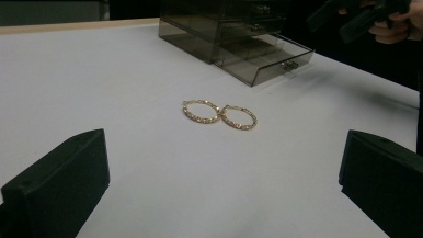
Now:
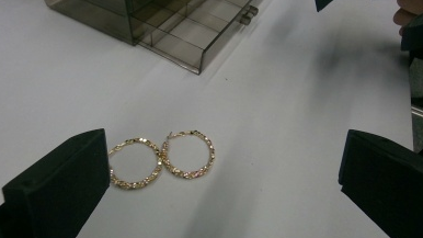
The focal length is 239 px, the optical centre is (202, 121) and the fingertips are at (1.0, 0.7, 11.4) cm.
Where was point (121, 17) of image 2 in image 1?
[209, 43]
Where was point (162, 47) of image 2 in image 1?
[229, 69]
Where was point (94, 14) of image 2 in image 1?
[190, 44]
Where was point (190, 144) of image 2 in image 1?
[240, 114]
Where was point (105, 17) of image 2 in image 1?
[197, 46]
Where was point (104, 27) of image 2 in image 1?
[193, 52]
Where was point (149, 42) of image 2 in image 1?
[220, 64]
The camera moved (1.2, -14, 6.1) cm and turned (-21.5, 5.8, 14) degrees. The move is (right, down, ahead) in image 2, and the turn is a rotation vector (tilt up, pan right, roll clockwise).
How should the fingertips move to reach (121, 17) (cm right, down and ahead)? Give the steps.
Same point in image 1: (209, 43)
Lens distortion: small
Without the rotation = (209, 43) rotated by (21.5, -5.8, -14) degrees = (147, -72)
Parallax in y = -72 - 17 = -89 px
Pixels from centre = -72 - 121 = -193 px
Depth = (focal length * move down - pixels from centre * move ahead) / parallax = (239 * (-14) - (-193) * 6.1) / (-89) = (-3346 - (-1177.3)) / (-89) = -2168.7 / (-89) = 24.4 cm
Right of the camera: about -8.4 cm
Down from the camera: about -10.8 cm
From the fingertips = (right, down, depth) - fingertips = (-8.4, -10.8, 24.4) - (1.0, 0.7, 11.4) = (-9.4, -11.5, 13.0) cm
Between the fingers? no
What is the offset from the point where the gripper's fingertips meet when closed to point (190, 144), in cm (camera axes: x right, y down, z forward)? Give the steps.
Same point in image 1: (240, 114)
Lens distortion: small
Without the rotation = (240, 114) rotated by (21.5, -5.8, -14) degrees = (203, 13)
Parallax in y = 13 - 144 = -131 px
Pixels from centre = 13 - 121 = -108 px
Depth = (focal length * move down - pixels from centre * move ahead) / parallax = (239 * (-14) - (-108) * 6.1) / (-131) = (-3346 - (-658.8)) / (-131) = -2687.2 / (-131) = 20.5 cm
Right of the camera = (x - centre x) * depth / focal length = (190 - 202) * 20.5 / 239 = -1.0 cm
Down from the camera = (y - centre y) * depth / focal length = (144 - 121) * 20.5 / 239 = 2.0 cm
From the fingertips = (right, down, depth) - fingertips = (-1.0, 2.0, 20.5) - (1.0, 0.7, 11.4) = (-2.0, 1.3, 9.1) cm
Between the fingers? no
